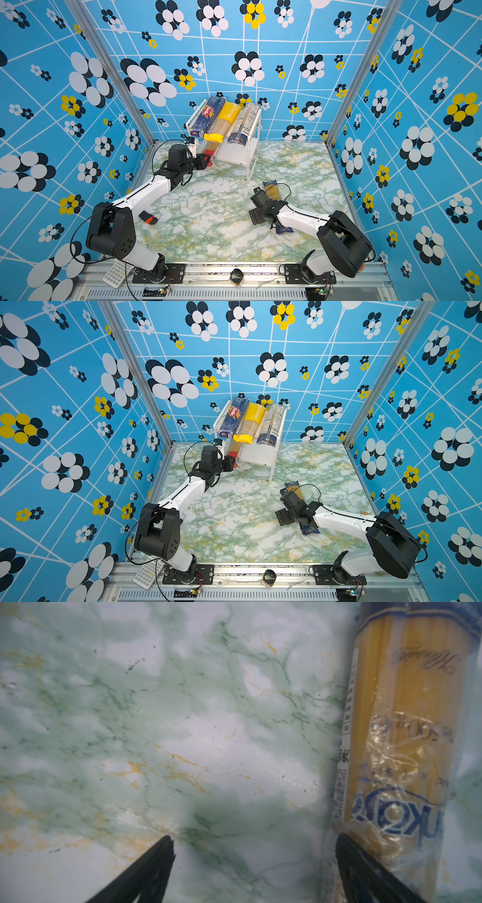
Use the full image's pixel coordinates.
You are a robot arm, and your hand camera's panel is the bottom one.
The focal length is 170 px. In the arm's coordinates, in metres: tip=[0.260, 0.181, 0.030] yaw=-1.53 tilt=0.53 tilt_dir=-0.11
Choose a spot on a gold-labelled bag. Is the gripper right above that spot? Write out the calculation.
Gold-labelled bag: at (407, 719)
Going straight down, the gripper lands at: (249, 830)
Error right in the picture ≈ 0.081 m
Error up in the picture ≈ 0.064 m
Picture right, in the arm's axes = (cos(yaw), sin(yaw)) = (cos(-1.53), sin(-1.53)) = (0.041, -0.999)
Picture up, in the arm's axes = (-sin(yaw), cos(yaw)) = (0.999, 0.041)
Move = error right · picture right + error up · picture up = 0.081 · (0.041, -0.999) + 0.064 · (0.999, 0.041) = (0.067, -0.078) m
Goal = tip + move = (0.260, 0.181) + (0.067, -0.078) = (0.327, 0.103) m
Distance to move = √(0.067² + (-0.078)²) = 0.103 m
Lined up (within 0.02 m)? 0.103 ≥ 0.02, so no
